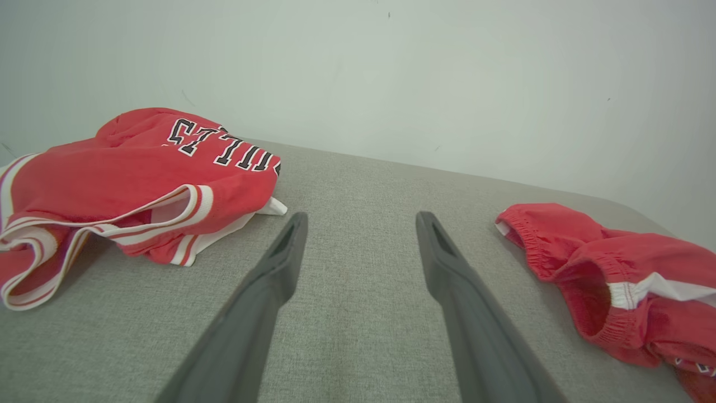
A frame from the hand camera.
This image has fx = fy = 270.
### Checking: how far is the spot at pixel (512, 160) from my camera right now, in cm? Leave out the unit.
70.2

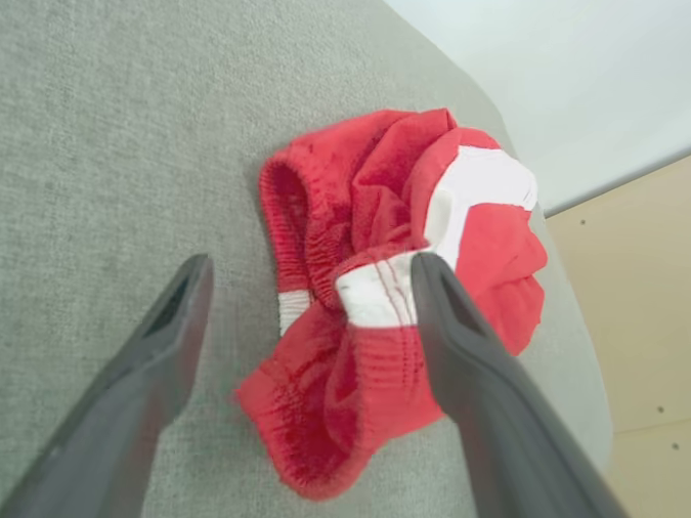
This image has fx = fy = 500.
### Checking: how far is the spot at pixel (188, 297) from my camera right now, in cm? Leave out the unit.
9.3

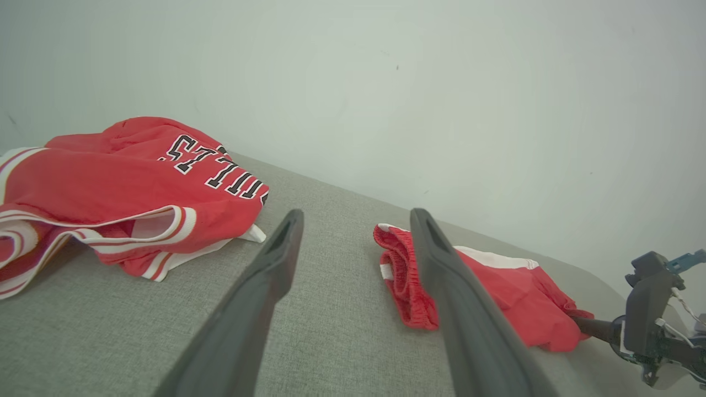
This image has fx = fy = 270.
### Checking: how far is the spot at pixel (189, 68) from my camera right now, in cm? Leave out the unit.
58.4

